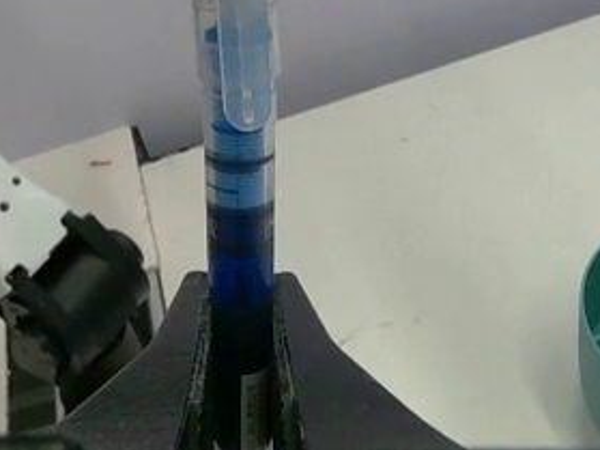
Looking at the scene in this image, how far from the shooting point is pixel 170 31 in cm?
75.2

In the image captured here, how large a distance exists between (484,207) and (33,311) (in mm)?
352

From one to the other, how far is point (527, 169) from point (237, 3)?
0.610m

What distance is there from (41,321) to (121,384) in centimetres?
41.0

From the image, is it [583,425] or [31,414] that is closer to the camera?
[583,425]

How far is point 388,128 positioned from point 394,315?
0.206m

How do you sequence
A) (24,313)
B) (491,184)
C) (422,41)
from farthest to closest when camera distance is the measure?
(422,41)
(491,184)
(24,313)

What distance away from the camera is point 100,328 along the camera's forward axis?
502 mm

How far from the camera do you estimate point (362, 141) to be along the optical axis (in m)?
0.744

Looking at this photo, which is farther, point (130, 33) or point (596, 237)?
point (130, 33)

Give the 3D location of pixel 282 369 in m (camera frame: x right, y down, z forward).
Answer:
(-0.002, 0.017, 0.102)

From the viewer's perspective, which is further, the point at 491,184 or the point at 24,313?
the point at 491,184

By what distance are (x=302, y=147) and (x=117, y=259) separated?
0.933 feet

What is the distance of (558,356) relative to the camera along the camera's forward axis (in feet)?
1.841

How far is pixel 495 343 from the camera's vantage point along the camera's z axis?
0.576 metres

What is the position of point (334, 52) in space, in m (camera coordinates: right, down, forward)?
(0.033, -0.166, 0.809)

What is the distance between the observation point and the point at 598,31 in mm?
788

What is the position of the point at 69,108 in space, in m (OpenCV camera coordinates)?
(-0.215, -0.109, 0.776)

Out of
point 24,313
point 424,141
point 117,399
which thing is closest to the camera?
point 117,399

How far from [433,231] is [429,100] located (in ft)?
0.531

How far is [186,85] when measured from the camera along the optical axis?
2.606ft

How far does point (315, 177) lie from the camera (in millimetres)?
723

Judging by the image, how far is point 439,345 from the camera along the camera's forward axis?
583 mm
